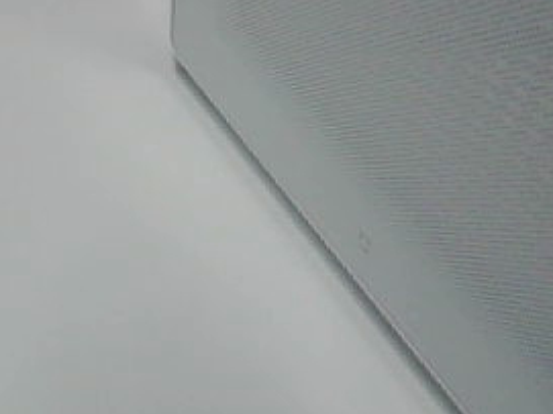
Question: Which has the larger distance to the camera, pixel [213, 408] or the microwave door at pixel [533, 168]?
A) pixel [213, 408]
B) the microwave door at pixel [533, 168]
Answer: A) pixel [213, 408]

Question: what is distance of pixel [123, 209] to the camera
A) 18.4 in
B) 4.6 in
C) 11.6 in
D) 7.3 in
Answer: A) 18.4 in

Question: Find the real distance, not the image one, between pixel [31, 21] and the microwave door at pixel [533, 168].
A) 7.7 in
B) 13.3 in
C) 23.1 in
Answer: B) 13.3 in

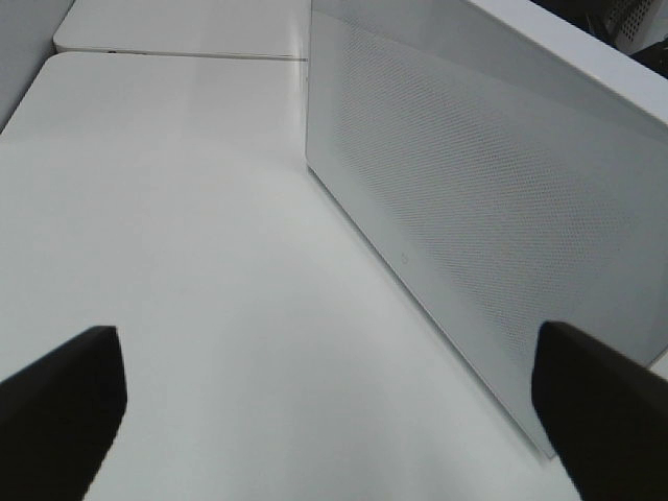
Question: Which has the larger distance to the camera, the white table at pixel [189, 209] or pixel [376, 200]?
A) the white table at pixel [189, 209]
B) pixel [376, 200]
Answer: A) the white table at pixel [189, 209]

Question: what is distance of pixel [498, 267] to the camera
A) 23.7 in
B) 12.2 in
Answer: B) 12.2 in

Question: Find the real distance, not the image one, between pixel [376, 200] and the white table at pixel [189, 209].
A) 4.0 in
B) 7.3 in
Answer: B) 7.3 in

